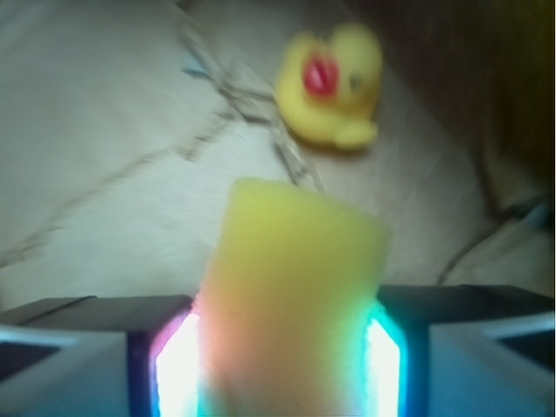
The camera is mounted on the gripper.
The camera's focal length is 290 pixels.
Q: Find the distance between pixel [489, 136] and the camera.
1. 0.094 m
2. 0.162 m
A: 1
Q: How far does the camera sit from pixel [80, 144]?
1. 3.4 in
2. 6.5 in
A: 1
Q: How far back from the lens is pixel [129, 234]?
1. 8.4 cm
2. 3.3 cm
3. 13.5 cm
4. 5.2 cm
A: 1
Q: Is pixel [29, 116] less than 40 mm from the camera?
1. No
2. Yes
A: 1
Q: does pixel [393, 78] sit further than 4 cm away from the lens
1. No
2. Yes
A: 2
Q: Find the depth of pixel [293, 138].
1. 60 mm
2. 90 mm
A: 2
